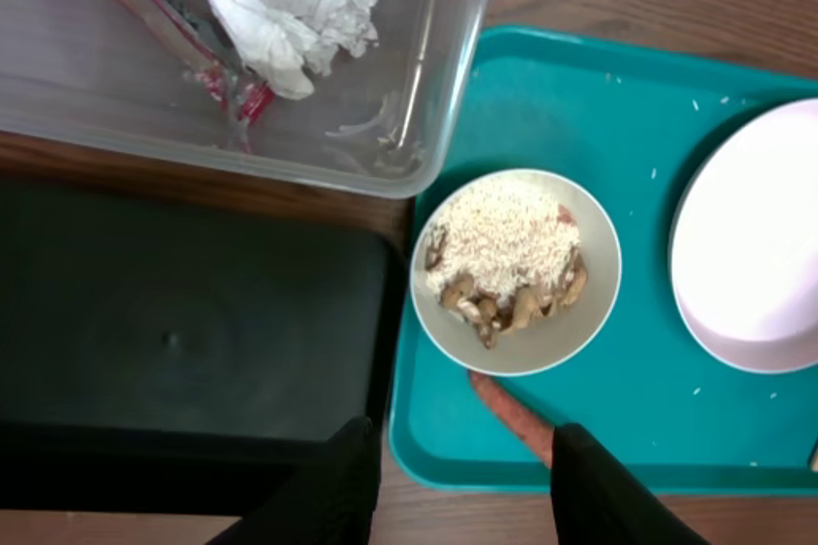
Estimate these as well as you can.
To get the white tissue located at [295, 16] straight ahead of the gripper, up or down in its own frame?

up

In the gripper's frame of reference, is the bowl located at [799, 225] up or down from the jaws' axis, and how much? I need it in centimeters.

down: 6.3 cm

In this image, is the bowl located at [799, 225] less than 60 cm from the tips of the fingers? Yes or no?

yes

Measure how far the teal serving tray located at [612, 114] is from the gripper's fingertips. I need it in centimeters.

27.0 cm

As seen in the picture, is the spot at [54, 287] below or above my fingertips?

above

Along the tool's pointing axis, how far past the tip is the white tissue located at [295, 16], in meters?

0.199 m

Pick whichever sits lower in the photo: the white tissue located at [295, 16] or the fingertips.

the fingertips

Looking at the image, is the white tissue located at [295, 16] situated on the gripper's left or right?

left

